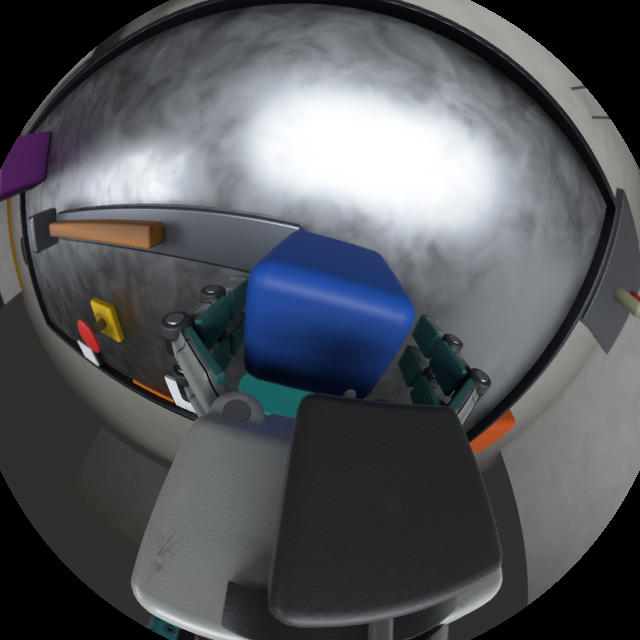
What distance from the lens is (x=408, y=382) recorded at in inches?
5.44

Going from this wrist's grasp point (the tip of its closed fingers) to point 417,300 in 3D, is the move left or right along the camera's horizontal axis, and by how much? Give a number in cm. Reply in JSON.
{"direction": "right", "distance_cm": 9.3}

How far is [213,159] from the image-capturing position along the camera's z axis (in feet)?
0.462

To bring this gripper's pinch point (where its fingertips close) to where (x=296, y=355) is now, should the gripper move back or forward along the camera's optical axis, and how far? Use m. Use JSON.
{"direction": "back", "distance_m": 0.074}

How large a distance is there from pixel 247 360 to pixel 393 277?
0.068 meters

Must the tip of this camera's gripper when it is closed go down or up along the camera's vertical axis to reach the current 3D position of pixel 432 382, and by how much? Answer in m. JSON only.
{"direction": "down", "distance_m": 0.037}

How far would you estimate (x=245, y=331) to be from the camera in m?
0.076

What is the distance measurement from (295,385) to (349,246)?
0.075 meters

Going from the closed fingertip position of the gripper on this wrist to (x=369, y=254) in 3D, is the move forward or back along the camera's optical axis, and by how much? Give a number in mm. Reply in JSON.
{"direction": "back", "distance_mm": 44}

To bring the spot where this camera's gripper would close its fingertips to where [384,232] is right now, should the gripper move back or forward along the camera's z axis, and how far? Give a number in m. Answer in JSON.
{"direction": "forward", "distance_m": 0.023}

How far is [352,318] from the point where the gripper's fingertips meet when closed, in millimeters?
84

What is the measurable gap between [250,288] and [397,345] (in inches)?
2.10

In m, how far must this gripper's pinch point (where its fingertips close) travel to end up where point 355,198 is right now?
0.109

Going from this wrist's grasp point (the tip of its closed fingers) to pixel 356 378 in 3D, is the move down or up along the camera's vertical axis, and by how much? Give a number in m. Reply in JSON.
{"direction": "down", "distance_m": 0.020}

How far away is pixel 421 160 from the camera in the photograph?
13.2 cm

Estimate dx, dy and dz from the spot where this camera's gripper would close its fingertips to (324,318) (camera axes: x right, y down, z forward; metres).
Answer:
(-0.007, -0.004, -0.083)

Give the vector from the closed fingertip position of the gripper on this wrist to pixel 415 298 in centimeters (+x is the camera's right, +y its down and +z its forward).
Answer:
(9.0, -2.5, 5.5)

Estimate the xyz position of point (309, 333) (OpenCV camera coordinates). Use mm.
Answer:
(-3, 4, 70)

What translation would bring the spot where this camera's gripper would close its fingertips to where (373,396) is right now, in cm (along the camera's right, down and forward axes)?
(7.0, 10.9, 14.2)

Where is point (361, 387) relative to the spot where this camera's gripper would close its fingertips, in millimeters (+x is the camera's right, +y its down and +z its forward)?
(8, 24, -67)
